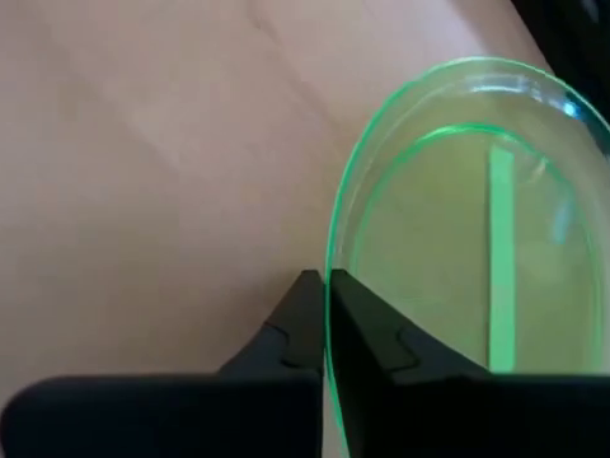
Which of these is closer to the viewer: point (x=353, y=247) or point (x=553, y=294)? Point (x=353, y=247)
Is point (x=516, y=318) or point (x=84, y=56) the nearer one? Point (x=84, y=56)
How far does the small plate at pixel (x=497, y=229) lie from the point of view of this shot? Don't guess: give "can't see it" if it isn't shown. 14.8cm
